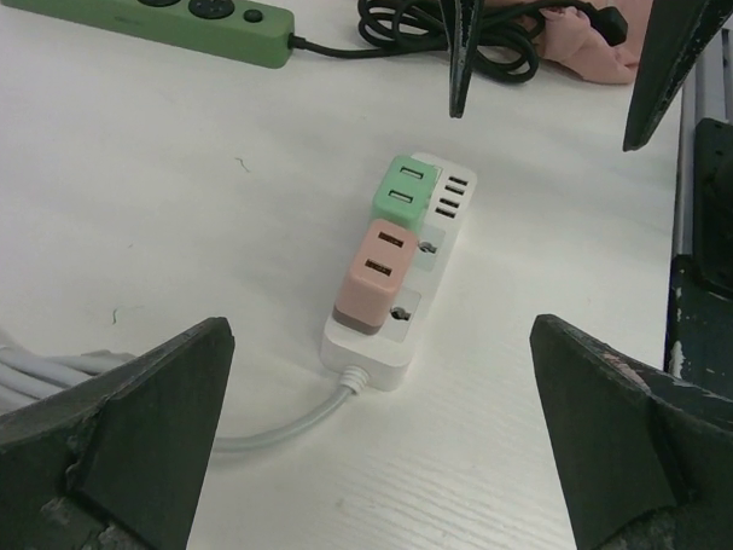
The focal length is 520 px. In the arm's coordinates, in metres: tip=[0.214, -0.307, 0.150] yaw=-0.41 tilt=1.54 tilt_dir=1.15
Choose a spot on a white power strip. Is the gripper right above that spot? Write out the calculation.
White power strip: pixel (382, 351)
Spot straight below the gripper: (356, 469)
Gap right in the image ≈ 0.010 m
Gap up in the image ≈ 0.049 m
Image right, in the arm's axes = (cos(yaw), sin(yaw)) = (cos(-0.41), sin(-0.41)) = (0.917, -0.399)
Image up, in the arm's axes = (-sin(yaw), cos(yaw)) = (0.399, 0.917)
Move = gap right × image right + gap up × image up = 0.010 × (0.917, -0.399) + 0.049 × (0.399, 0.917) = (0.029, 0.041) m
Target = tip + move = (0.214, -0.307) + (0.029, 0.041) = (0.243, -0.266) m
Length of the move = √(0.029² + 0.041²) = 0.050 m
Lined up (within 0.02 m)? 0.050 ≥ 0.02, so no
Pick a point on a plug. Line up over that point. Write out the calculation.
Plug: pixel (374, 277)
Spot straight below the gripper: (356, 469)
Gap right in the image ≈ 0.002 m
Gap up in the image ≈ 0.062 m
Image right, in the arm's axes = (cos(yaw), sin(yaw)) = (cos(-0.41), sin(-0.41)) = (0.917, -0.399)
Image up, in the arm's axes = (-sin(yaw), cos(yaw)) = (0.399, 0.917)
Move = gap right × image right + gap up × image up = 0.002 × (0.917, -0.399) + 0.062 × (0.399, 0.917) = (0.027, 0.056) m
Target = tip + move = (0.214, -0.307) + (0.027, 0.056) = (0.241, -0.251) m
Length of the move = √(0.027² + 0.056²) = 0.062 m
Lined up before the move (within 0.02 m)? 0.062 ≥ 0.02, so no
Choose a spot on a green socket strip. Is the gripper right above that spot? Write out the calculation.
Green socket strip: pixel (115, 0)
Spot straight below the gripper: (356, 469)
Gap right in the image ≈ -0.205 m
Gap up in the image ≈ 0.345 m
Image right, in the arm's axes = (cos(yaw), sin(yaw)) = (cos(-0.41), sin(-0.41)) = (0.917, -0.399)
Image up, in the arm's axes = (-sin(yaw), cos(yaw)) = (0.399, 0.917)
Move = gap right × image right + gap up × image up = -0.205 × (0.917, -0.399) + 0.345 × (0.399, 0.917) = (-0.050, 0.398) m
Target = tip + move = (0.214, -0.307) + (-0.050, 0.398) = (0.164, 0.091) m
Length of the move = √((-0.050)² + 0.398²) = 0.401 m
Lined up (within 0.02 m)? 0.401 ≥ 0.02, so no
